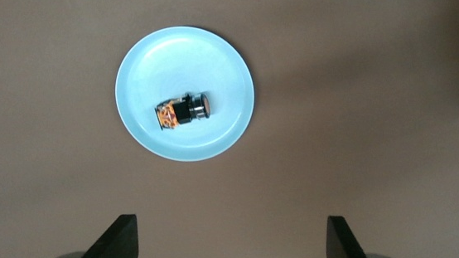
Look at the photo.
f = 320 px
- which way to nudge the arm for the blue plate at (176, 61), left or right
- left
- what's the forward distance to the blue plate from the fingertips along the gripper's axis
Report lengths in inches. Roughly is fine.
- 11 inches
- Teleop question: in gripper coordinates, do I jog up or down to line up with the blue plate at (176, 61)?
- up
